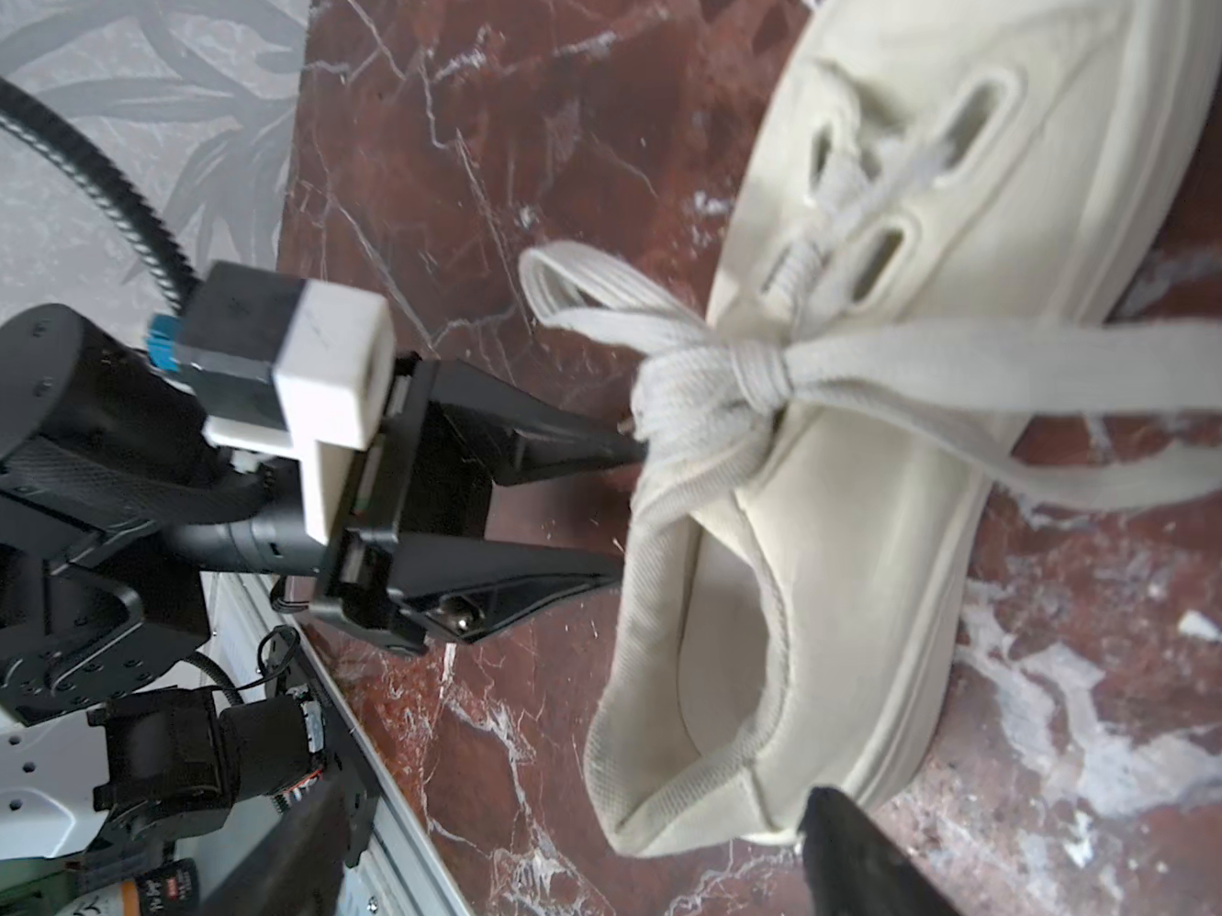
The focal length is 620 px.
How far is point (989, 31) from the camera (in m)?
0.134
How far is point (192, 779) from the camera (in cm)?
39.2
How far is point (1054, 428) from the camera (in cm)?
16.2
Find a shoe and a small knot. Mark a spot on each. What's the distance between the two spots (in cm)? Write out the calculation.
Shoe: at (988, 113), depth ≈ 13.3 cm
Small knot: at (756, 361), depth ≈ 13.7 cm
Offset across the image ≈ 6.9 cm
Depth offset = 13.7 − 13.3 = 0.4 cm
Straight-line distance = √(offset across the image² + depth offset²) = √(6.9² + 0.4²) = 6.9 cm
